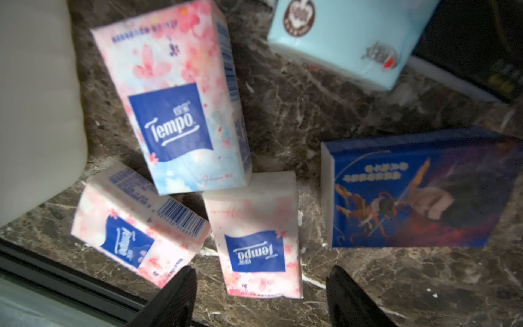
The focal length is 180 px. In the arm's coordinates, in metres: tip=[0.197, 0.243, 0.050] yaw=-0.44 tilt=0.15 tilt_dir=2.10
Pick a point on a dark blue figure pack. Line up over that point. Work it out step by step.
Dark blue figure pack: pixel (418, 192)
Going straight down, the gripper lands at: (262, 251)
Error right in the image: about 0.070 m
Error up in the image: about 0.042 m
Image right, in the arm's axes = (cos(yaw), sin(yaw)) = (cos(-0.44), sin(-0.44)) = (0.905, -0.426)
Image up, in the arm's axes = (-sin(yaw), cos(yaw)) = (0.426, 0.905)
Move = error right * image right + error up * image up = 0.070 * (0.905, -0.426) + 0.042 * (0.426, 0.905) = (0.081, 0.008) m
Target = tip + move = (0.197, 0.243) + (0.081, 0.008) = (0.278, 0.251) m
Distance to move = sqrt(0.081^2 + 0.008^2) = 0.081 m
Lined up already (within 0.02 m)? 0.081 >= 0.02, so no
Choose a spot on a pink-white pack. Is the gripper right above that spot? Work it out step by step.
Pink-white pack: pixel (254, 235)
Going straight down, the gripper lands at: (262, 251)
Error right in the image: about -0.005 m
Error up in the image: about 0.011 m
Image right, in the arm's axes = (cos(yaw), sin(yaw)) = (cos(-0.44), sin(-0.44)) = (0.905, -0.426)
Image up, in the arm's axes = (-sin(yaw), cos(yaw)) = (0.426, 0.905)
Move = error right * image right + error up * image up = -0.005 * (0.905, -0.426) + 0.011 * (0.426, 0.905) = (0.000, 0.012) m
Target = tip + move = (0.197, 0.243) + (0.000, 0.012) = (0.197, 0.255) m
Distance to move = sqrt(0.000^2 + 0.012^2) = 0.012 m
Lined up (within 0.02 m)? 0.012 < 0.02, so yes
